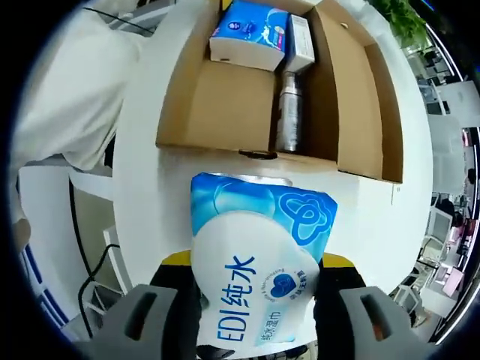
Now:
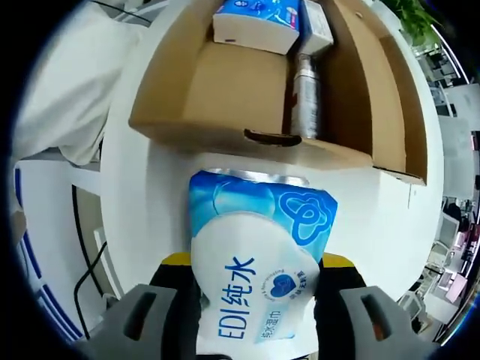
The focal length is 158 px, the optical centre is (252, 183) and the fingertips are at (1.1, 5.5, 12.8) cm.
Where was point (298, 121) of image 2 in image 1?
[281, 133]
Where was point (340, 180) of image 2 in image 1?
[321, 181]
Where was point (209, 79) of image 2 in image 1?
[208, 98]
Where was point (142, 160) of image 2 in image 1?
[153, 166]
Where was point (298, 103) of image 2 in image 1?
[282, 118]
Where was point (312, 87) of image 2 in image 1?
[294, 103]
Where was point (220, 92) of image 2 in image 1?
[217, 110]
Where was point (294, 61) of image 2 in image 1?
[281, 76]
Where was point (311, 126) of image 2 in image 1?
[293, 137]
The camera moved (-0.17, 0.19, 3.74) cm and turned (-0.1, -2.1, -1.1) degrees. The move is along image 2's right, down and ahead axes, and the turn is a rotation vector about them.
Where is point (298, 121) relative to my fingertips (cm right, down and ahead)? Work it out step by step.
In image 1: (281, 133)
Lens distortion: too large to triangulate
Estimated depth: about 14.2 cm
Right of the camera: about 4.5 cm
Down from the camera: about -6.1 cm
Offset = (right, down, depth) - fingertips = (4.5, -6.1, 14.2) - (1.1, 5.5, 12.8) = (3.4, -11.6, 1.4) cm
Between the fingers? no
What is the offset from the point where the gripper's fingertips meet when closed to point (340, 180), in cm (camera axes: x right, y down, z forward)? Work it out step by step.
In image 1: (321, 181)
Lens distortion: too large to triangulate
Estimated depth: about 18.2 cm
Right of the camera: about 11.4 cm
Down from the camera: about -0.4 cm
Offset = (right, down, depth) - fingertips = (11.4, -0.4, 18.2) - (1.1, 5.5, 12.8) = (10.3, -5.9, 5.4) cm
Between the fingers? no
